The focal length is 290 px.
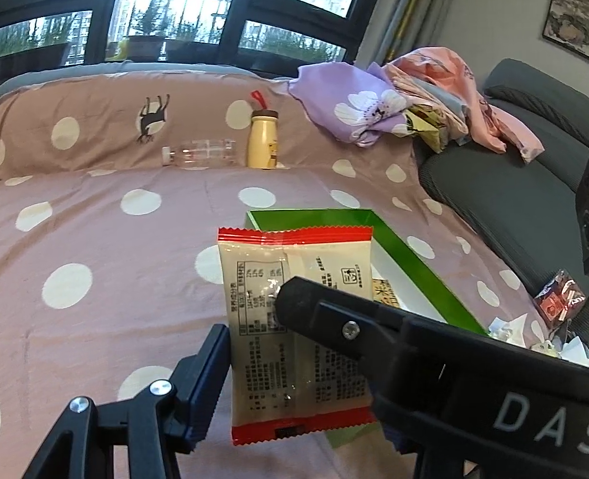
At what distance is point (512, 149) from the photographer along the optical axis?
68.4cm

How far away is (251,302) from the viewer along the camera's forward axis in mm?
109

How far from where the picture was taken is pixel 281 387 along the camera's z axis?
0.341ft

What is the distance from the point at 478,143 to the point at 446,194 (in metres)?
0.198

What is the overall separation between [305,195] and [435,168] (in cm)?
52.2

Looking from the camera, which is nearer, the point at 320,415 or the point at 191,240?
the point at 320,415

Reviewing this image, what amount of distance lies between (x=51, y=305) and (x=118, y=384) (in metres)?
0.128

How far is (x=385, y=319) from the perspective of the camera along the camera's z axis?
70 millimetres

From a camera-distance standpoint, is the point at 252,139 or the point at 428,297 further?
the point at 252,139

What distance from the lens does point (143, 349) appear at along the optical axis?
23.6cm

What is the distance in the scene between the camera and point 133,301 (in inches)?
10.85

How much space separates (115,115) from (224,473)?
626 millimetres

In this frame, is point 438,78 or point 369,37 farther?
point 369,37

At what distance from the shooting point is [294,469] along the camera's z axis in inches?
7.09

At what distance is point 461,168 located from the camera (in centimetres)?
78.0

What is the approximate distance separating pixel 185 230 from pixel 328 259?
0.317m

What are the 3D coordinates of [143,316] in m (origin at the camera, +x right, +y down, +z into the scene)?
(-0.156, 0.077, 0.266)

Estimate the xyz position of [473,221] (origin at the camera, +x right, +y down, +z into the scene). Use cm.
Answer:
(50.5, -5.9, 71.8)

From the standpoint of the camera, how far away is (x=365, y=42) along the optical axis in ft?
4.078

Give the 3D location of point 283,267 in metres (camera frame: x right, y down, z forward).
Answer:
(-0.004, 0.011, 0.117)

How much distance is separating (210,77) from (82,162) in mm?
339

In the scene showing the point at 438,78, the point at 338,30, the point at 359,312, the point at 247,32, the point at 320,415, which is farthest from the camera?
the point at 338,30

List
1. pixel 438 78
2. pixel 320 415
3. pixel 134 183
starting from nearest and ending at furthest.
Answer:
pixel 320 415, pixel 134 183, pixel 438 78
